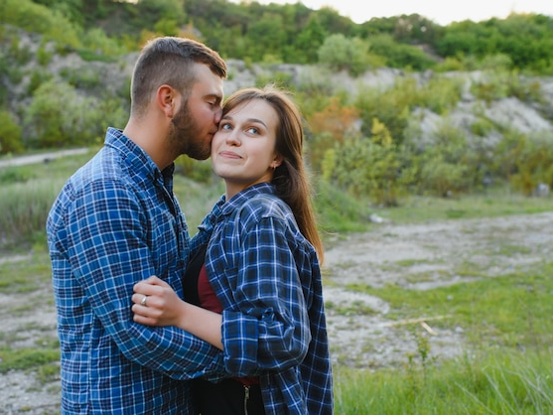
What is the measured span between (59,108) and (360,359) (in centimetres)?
2202

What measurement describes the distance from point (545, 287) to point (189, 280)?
23.0ft

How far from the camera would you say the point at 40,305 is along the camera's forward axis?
7.20 meters

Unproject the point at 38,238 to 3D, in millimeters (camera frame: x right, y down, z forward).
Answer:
(-4092, 537, 10345)

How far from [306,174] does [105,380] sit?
99 cm

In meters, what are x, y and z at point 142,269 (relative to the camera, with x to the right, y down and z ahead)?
(-0.38, 0.18, 1.70)

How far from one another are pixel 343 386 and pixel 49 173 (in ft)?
43.4

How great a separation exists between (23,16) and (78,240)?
125 feet

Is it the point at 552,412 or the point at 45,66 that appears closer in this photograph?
the point at 552,412

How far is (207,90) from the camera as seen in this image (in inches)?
80.2

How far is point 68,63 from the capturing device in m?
29.8

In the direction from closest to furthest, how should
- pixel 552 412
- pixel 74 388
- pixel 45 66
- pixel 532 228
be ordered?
1. pixel 74 388
2. pixel 552 412
3. pixel 532 228
4. pixel 45 66

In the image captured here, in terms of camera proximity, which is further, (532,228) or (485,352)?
(532,228)

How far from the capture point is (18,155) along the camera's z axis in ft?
71.4

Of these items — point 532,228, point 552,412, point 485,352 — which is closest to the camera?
point 552,412

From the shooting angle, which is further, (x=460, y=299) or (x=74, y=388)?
(x=460, y=299)

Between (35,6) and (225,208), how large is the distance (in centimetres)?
3934

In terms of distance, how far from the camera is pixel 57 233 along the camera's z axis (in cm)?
176

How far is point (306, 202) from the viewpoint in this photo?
210 centimetres

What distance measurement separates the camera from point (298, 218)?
213 centimetres

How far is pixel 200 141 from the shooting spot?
2.08 m

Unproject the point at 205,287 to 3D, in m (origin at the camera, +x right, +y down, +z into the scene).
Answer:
(-0.22, 0.25, 1.84)

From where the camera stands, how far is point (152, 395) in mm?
1800
